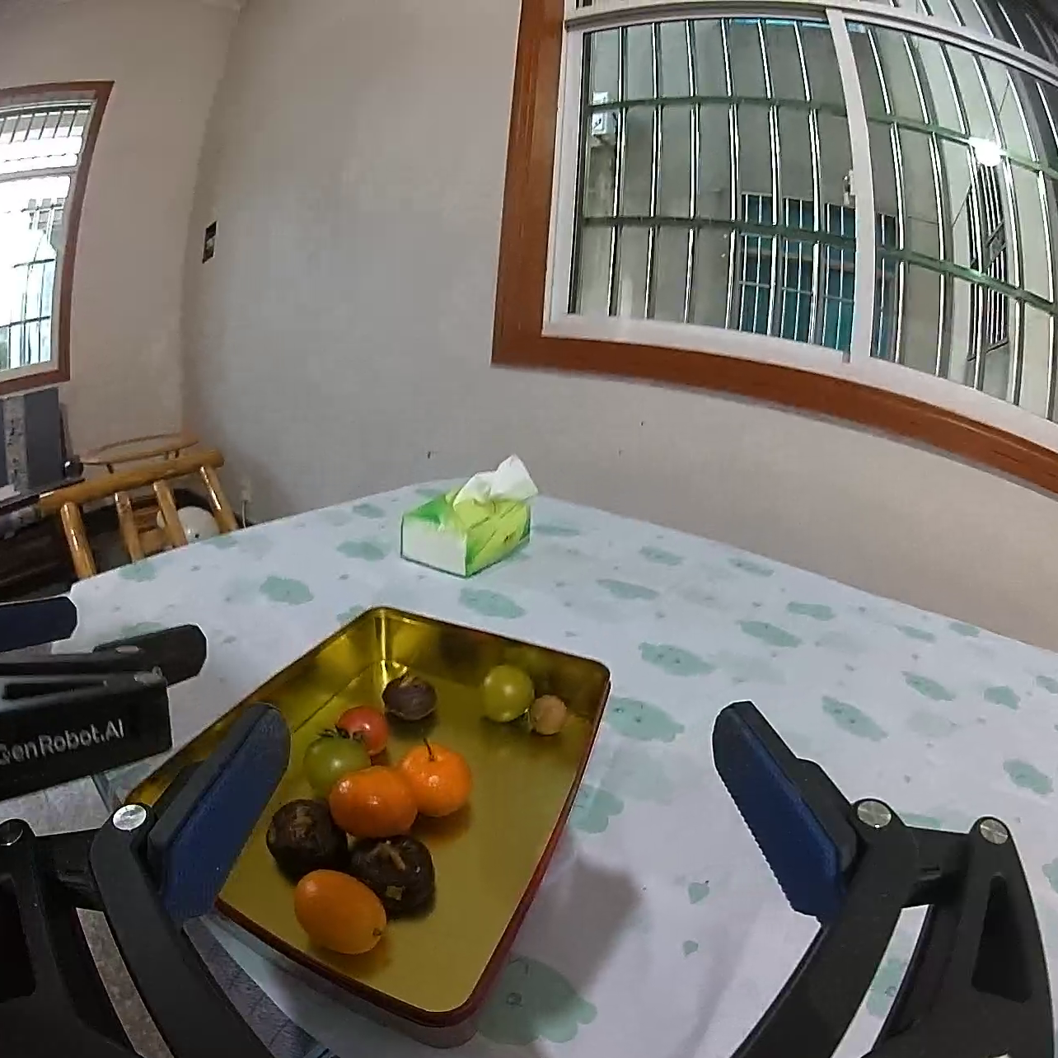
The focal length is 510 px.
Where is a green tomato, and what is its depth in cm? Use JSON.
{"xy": [507, 690], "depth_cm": 31.1}
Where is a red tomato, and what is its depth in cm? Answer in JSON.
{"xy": [365, 723], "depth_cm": 27.1}
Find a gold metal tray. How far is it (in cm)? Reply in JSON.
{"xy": [429, 972], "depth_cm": 15.9}
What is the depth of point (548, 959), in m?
0.169
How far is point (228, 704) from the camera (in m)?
0.306
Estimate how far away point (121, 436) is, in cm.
207.2
